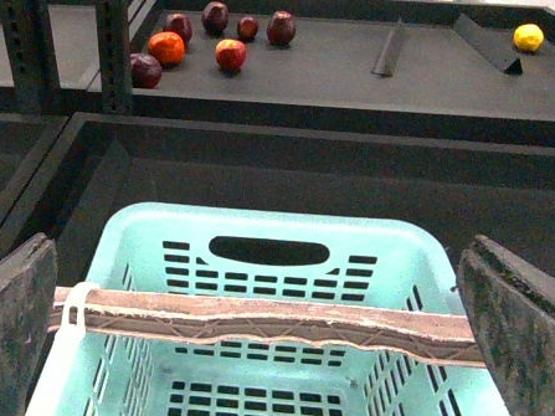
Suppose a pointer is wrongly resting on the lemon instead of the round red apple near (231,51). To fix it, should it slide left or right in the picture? left
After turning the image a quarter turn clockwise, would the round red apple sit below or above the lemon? above
